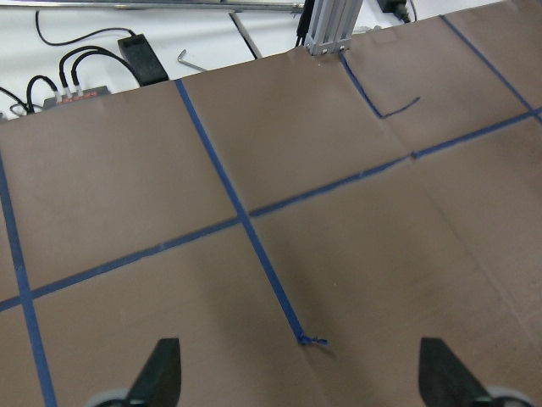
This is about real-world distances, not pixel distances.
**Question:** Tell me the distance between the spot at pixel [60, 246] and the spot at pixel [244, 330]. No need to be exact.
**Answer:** 22 centimetres or so.

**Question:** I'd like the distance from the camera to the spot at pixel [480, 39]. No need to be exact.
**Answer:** It's about 67 centimetres away.

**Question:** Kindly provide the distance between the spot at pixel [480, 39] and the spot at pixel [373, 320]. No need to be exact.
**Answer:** Just about 54 centimetres.

